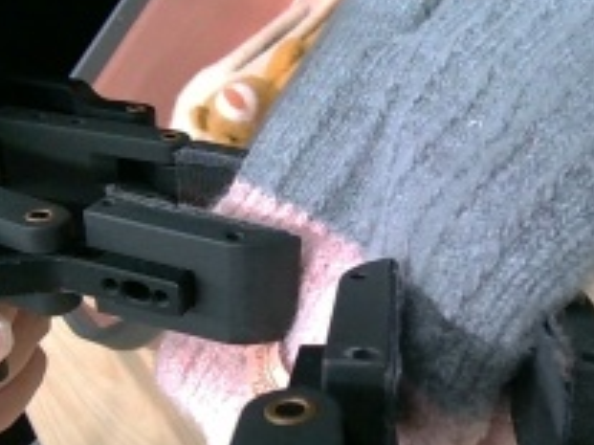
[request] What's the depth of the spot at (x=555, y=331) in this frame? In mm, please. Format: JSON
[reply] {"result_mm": 78}
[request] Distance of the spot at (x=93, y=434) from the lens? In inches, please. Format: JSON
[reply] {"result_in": 15.2}
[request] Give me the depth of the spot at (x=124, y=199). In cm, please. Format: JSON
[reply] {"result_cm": 13.6}
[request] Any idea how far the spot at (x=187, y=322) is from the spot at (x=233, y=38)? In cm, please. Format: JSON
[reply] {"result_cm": 33.1}
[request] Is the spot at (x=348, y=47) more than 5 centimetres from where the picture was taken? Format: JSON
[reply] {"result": true}
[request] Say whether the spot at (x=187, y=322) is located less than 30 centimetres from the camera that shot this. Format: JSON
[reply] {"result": true}
